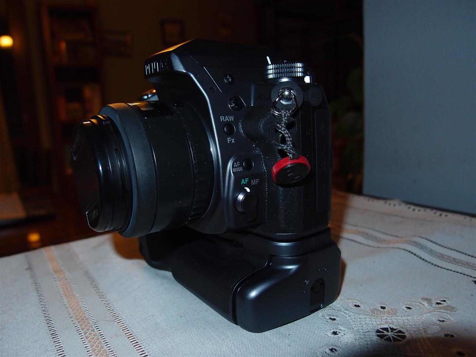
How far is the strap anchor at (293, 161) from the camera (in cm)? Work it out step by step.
Edges: (291, 88), (291, 185)
Physical span ≈ 4.3 cm
Apparent span = 185 − 88 = 97 px
Focal length ≈ 380 px
Depth = focal length × physical span ÷ apparent span = 380 × 4.3 ÷ 97 = 16.8 cm
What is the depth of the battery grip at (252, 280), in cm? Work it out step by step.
Edges: (141, 253), (341, 256)
Physical span ≈ 12.7 cm
Apparent span = √((341 − 141)² + (256 − 253)²) = 200 px
Depth = focal length × physical span ÷ apparent span = 380 × 12.7 ÷ 200 = 24.1 cm
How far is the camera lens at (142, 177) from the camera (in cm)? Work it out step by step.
Edges: (71, 166), (213, 166)
Physical span ≈ 7.0 cm
Apparent span = 213 − 71 = 142 px
Depth = focal length × physical span ÷ apparent span = 380 × 7.0 ÷ 142 = 18.7 cm
